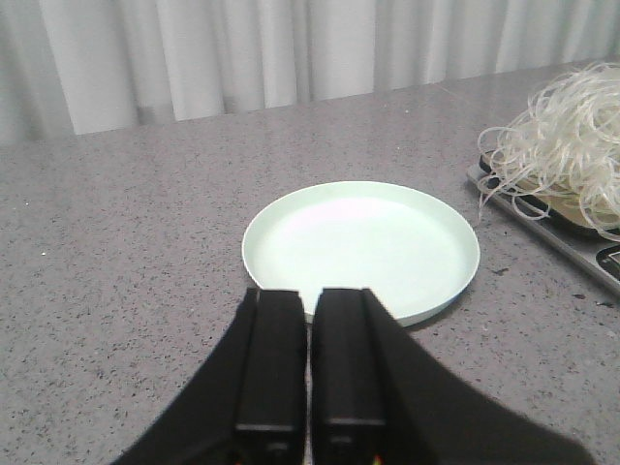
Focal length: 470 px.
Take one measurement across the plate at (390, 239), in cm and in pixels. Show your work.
Actual span ≈ 17.8 cm
Edges: (242, 247), (478, 257)
Span in pixels = √((478 - 242)² + (257 - 247)²) = 236 px
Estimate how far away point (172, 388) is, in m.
0.287
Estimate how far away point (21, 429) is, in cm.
26.8
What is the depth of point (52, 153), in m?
0.590
